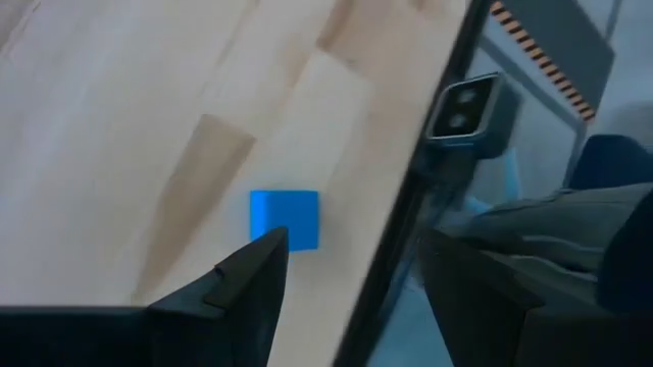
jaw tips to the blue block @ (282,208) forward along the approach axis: 5.1 cm
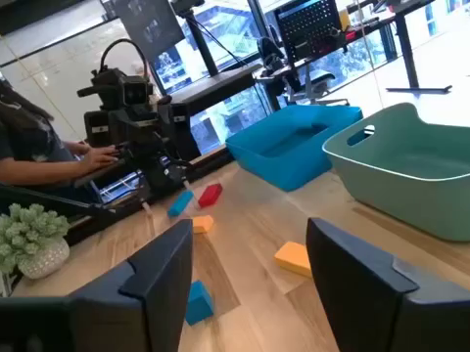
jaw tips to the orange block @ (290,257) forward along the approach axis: 20.7 cm
